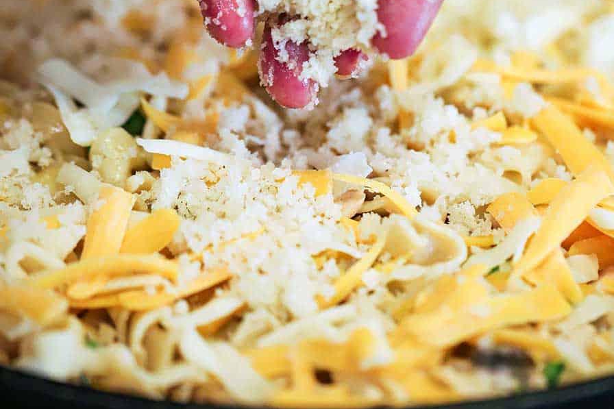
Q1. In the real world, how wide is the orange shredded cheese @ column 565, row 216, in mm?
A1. 9 mm

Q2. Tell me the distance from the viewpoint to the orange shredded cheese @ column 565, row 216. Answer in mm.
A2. 404 mm

